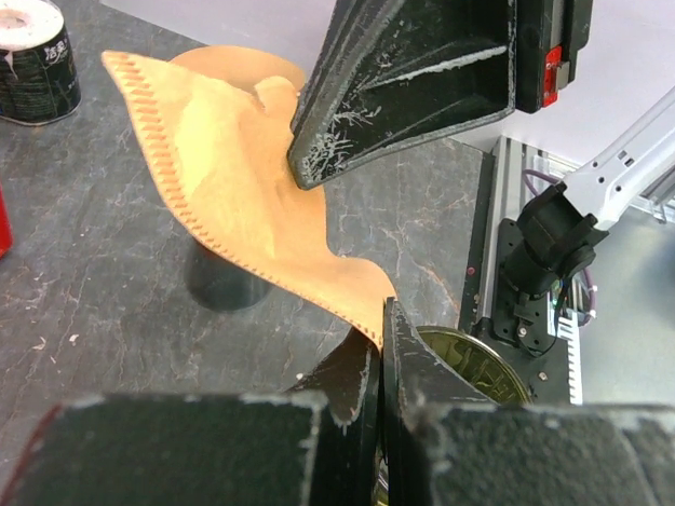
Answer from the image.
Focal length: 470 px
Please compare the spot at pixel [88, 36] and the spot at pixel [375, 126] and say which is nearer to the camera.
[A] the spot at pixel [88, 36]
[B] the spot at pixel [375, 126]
[B]
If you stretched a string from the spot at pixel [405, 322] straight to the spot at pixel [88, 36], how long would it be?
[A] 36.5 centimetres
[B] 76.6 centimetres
[B]
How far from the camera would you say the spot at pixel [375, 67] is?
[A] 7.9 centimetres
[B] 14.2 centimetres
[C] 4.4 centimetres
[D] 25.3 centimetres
[B]
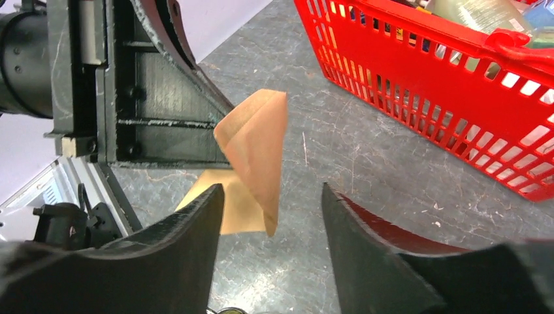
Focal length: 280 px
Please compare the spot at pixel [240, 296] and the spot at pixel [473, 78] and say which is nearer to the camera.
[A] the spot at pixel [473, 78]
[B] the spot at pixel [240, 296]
[A]
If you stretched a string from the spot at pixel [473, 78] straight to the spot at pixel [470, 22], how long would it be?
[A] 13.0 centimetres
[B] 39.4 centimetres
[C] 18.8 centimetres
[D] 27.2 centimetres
[C]
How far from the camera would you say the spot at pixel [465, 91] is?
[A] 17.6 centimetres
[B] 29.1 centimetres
[B]
